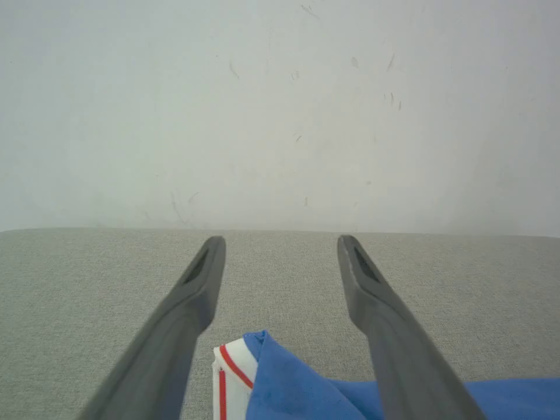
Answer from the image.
So how far is pixel (553, 391) from pixel (189, 300)?
a: 14.9cm
b: 3.4cm
c: 31.0cm
d: 7.1cm
Answer: c
How far is pixel (65, 268) from where the picture was taken?
a: 68.3cm
b: 35.3cm
Answer: b
Which of pixel (30, 185) and pixel (189, 300) is at the front, depth-wise?
a: pixel (30, 185)
b: pixel (189, 300)
Answer: b
What depth does the camera see pixel (553, 391) at?
a: 21.9cm
b: 34.0cm
c: 14.1cm
d: 9.1cm
Answer: a
depth from camera for pixel (307, 114)
a: 85.1cm
b: 138.5cm
c: 52.3cm
Answer: c
How far does the camera sit from pixel (463, 76)?
a: 5.4cm
b: 23.9cm
c: 50.1cm
d: 11.4cm
Answer: c
Estimate how far from the lens pixel (534, 137) is.
a: 12.9cm
b: 56.6cm
c: 27.0cm
Answer: b
Checking: how far is pixel (30, 185) from pixel (65, 268)?
a: 33.0cm
b: 22.4cm
Answer: a
